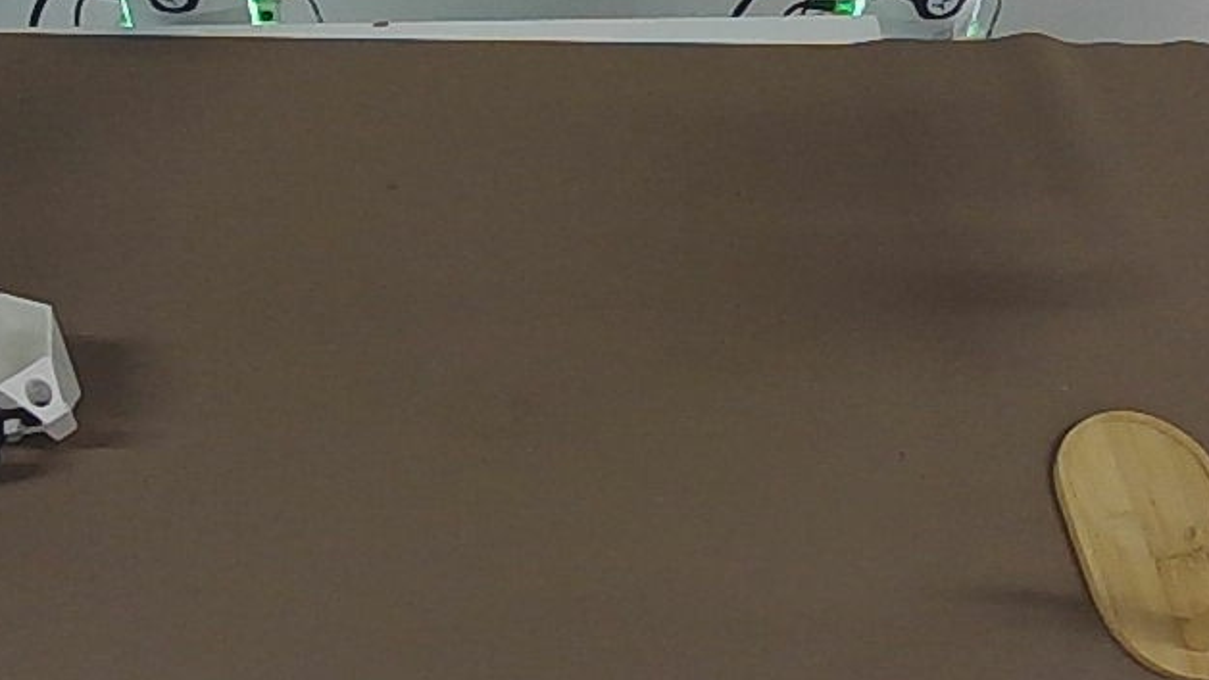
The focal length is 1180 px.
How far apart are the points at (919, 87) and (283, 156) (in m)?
0.643
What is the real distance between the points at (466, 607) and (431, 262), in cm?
32.4
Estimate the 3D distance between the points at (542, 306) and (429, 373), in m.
0.119
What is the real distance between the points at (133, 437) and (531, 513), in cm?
33.2
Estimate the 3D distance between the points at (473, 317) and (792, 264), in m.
0.296
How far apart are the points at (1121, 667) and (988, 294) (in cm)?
33.1
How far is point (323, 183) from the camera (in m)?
1.129
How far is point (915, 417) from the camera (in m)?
0.991
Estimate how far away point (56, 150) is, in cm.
114.4
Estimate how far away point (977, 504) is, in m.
0.946
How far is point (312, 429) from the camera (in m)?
0.974
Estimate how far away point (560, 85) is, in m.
1.209
